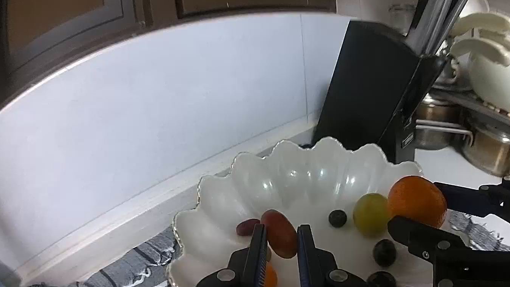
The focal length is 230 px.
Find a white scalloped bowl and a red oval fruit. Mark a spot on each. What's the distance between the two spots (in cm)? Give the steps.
White scalloped bowl: at (304, 183), depth ≈ 30.7 cm
Red oval fruit: at (281, 231), depth ≈ 11.4 cm
Offset across the image ≈ 3.3 cm
Depth offset = 30.7 - 11.4 = 19.3 cm
Total distance = sqrt(offset across the image^2 + depth offset^2) = sqrt(3.3^2 + 19.3^2) = 19.6 cm
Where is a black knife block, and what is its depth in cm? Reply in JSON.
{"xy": [380, 81], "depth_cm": 24.8}
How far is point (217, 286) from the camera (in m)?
0.068
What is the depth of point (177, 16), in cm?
25.1
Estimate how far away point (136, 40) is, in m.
0.187
